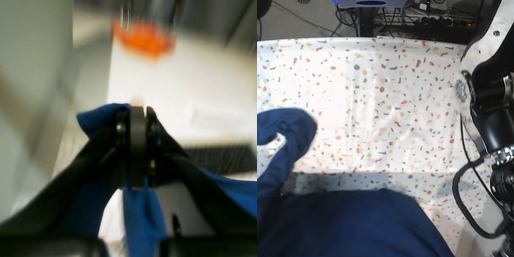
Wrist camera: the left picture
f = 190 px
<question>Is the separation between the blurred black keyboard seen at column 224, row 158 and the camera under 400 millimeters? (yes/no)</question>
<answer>no</answer>
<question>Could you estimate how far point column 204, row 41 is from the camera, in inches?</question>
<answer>Around 43.4 inches.</answer>
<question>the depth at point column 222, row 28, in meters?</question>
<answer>The camera is 1.037 meters from point column 222, row 28.</answer>
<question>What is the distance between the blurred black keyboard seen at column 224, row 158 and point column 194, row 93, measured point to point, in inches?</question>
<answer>I'd say 11.9 inches.</answer>
